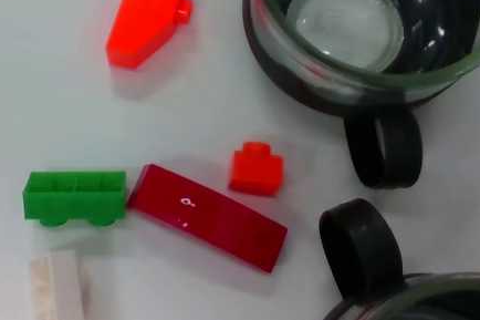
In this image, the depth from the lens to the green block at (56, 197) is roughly 0.205 m.
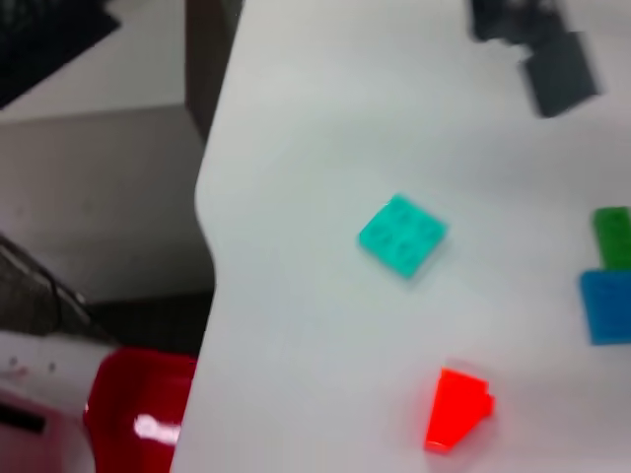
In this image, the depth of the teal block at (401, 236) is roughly 0.283 m.
